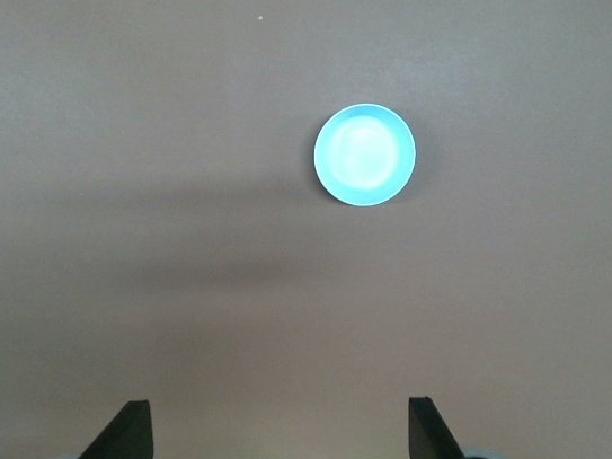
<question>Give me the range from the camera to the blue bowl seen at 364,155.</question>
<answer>55.7 cm</answer>
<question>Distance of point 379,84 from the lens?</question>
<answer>53.6 cm</answer>
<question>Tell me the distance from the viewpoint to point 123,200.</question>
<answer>59.2 cm</answer>
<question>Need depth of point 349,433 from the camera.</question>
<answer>66.0 cm</answer>
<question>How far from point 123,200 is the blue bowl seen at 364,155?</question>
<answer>32.8 cm</answer>
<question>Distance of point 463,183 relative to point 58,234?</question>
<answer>55.5 cm</answer>
